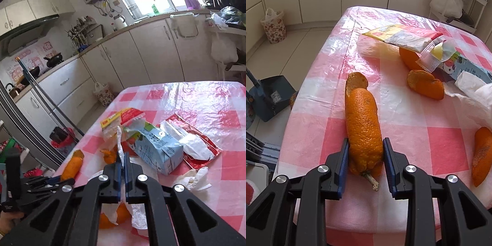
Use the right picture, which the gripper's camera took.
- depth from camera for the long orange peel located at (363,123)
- 11.1cm.
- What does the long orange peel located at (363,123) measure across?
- Close to 2.8cm.
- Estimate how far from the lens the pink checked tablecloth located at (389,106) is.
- Maybe 15.9cm.
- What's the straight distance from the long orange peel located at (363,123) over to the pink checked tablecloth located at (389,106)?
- Somewhere around 5.7cm.
